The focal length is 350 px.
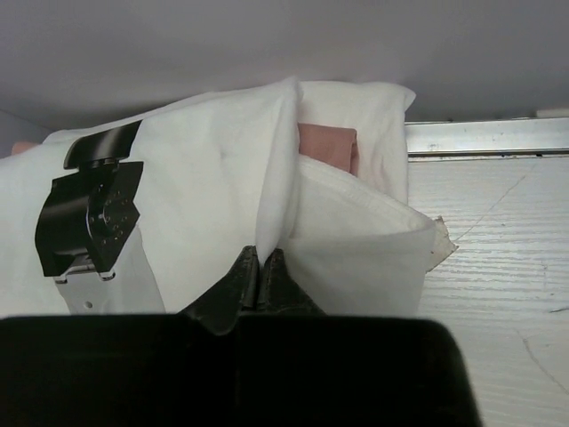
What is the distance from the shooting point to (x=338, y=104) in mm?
175

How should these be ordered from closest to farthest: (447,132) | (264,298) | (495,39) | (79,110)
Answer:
1. (264,298)
2. (495,39)
3. (447,132)
4. (79,110)

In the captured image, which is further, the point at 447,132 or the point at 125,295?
the point at 447,132

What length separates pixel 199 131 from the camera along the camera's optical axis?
0.548 ft

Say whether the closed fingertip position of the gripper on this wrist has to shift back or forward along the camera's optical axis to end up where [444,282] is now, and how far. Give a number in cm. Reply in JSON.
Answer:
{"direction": "forward", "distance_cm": 4.4}

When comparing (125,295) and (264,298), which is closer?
(264,298)

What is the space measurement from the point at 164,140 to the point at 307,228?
8.3cm

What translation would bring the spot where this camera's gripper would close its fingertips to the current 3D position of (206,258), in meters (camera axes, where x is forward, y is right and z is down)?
(0.001, -0.025, 0.001)

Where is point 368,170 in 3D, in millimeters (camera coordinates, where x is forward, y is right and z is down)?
(167, 43, -22)

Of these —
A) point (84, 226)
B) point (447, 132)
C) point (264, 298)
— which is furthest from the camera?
point (447, 132)

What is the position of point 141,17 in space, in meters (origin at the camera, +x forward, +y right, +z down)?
(0.147, -0.058, -0.085)

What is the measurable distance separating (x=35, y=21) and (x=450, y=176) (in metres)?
0.223

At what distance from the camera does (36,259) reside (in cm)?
17.4

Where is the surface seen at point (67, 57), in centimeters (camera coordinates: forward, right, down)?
(18.1, -11.1, -8.4)

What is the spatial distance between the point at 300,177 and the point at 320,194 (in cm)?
1.1

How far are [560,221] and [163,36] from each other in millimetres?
219

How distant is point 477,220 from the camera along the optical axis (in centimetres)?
19.3

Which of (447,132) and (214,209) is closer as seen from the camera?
(214,209)

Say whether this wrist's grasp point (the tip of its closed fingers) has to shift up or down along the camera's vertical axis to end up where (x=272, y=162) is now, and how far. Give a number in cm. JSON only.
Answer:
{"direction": "up", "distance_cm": 4.0}

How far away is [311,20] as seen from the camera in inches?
5.58

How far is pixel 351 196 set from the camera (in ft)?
0.486

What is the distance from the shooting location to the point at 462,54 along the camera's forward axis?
153 millimetres

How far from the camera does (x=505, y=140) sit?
0.661 feet

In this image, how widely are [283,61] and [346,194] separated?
0.075 meters

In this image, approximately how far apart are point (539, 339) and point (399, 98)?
142 millimetres

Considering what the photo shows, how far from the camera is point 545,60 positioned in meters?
0.153

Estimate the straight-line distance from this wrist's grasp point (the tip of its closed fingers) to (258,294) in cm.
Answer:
5.5
